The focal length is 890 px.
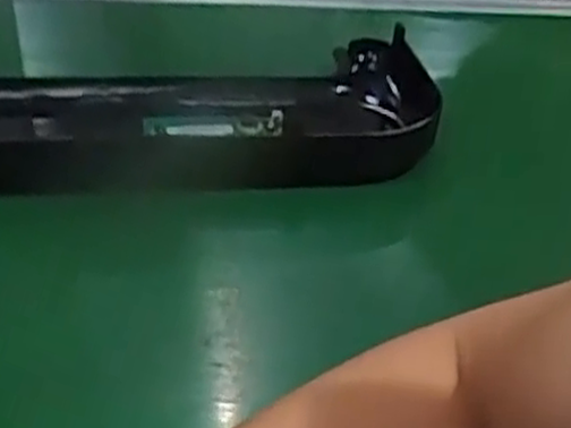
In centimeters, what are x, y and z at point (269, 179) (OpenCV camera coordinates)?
(-1.1, -2.4, 61.8)

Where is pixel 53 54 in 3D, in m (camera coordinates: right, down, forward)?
(-0.238, -0.163, 0.927)

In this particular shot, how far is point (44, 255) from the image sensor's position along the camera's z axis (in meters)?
0.612

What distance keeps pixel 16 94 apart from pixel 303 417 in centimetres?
43.5

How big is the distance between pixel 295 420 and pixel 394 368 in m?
0.046

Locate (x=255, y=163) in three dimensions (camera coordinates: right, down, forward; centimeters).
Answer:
(-2.0, -3.4, 60.9)

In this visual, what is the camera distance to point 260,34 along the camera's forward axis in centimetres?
94.2

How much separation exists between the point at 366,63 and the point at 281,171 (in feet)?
0.715

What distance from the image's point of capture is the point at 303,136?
23.70 inches

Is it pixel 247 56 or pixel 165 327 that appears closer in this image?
pixel 165 327

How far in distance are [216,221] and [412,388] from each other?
0.268m

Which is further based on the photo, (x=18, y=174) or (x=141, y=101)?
(x=141, y=101)

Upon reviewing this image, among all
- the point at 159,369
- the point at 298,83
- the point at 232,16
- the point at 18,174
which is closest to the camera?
the point at 18,174

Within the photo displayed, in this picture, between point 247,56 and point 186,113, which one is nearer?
point 186,113

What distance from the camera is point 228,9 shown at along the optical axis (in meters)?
0.920

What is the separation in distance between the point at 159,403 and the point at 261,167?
20.6 centimetres

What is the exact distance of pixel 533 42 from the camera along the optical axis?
3.103 feet

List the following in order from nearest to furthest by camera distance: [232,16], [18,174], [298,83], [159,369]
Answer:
[18,174] < [159,369] < [298,83] < [232,16]

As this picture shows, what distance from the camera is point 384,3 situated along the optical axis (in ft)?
3.102

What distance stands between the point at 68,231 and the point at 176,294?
0.276 feet

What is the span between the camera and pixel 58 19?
0.902m

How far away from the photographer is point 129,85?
27.50 inches

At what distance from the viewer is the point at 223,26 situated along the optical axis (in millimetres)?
931
